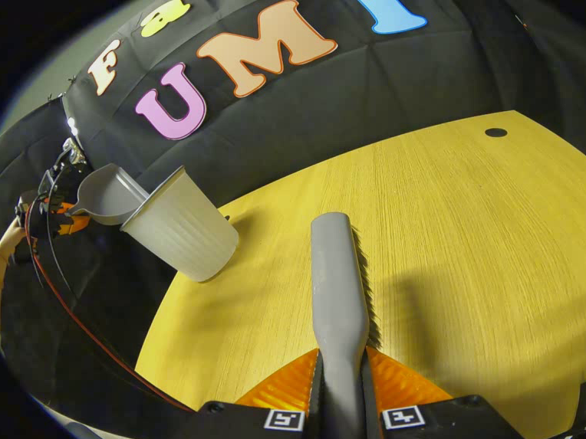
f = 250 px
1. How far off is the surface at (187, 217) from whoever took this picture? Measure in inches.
21.7 inches
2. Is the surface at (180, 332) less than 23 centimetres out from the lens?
No
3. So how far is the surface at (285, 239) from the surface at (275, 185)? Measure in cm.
38.8 centimetres
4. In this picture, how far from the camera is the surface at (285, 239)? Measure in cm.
53.1 centimetres
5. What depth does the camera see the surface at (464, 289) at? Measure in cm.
22.3 centimetres
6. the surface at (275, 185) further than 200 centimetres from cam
No
